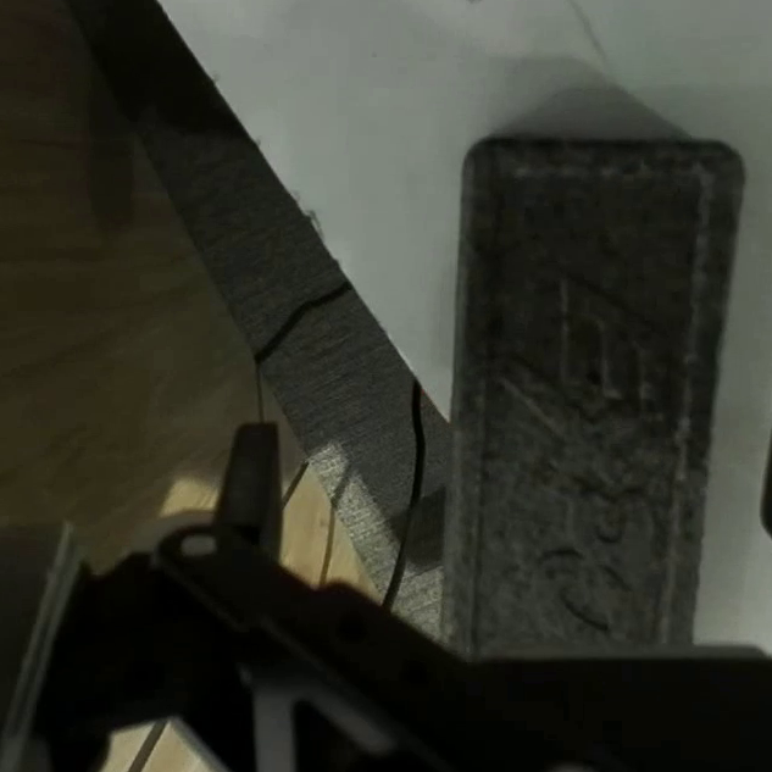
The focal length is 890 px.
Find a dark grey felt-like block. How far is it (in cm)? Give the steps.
Pixel: (598, 239)
Edge pixels: (457, 392), (711, 406)
Size in the image = sqrt((711 - 457)^2 + (406 - 392)^2) = 254 px
True size ≈ 4.6 cm
Depth = focal length * true size / size in the image = 890 * 4.6 / 254 = 16.1 cm
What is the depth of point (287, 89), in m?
0.195
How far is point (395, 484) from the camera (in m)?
1.082
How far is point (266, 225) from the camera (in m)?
1.029
